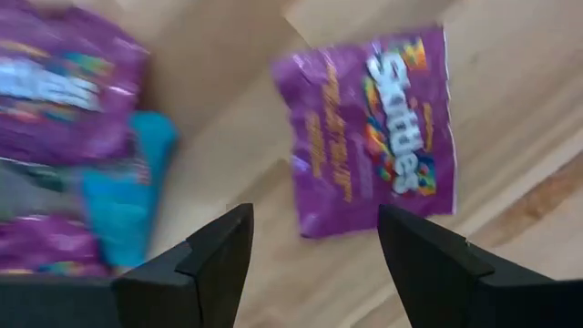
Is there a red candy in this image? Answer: No.
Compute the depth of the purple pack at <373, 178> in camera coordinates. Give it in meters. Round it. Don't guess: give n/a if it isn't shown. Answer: 0.14 metres.
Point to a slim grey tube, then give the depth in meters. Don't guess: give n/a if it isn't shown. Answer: n/a
